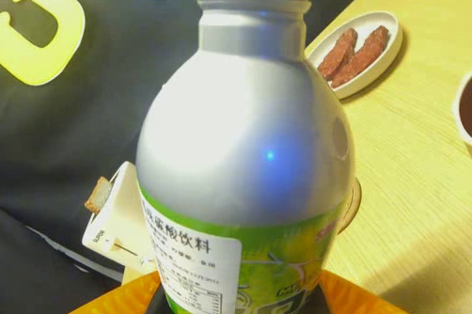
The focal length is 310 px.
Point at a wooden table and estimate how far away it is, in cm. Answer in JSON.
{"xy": [456, 251], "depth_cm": 18.7}
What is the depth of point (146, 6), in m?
0.650
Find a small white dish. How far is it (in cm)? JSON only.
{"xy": [371, 68], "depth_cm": 39.5}
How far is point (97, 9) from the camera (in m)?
0.634
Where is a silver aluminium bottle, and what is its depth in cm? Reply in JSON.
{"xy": [244, 148], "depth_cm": 6.8}
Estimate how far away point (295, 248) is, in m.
0.080
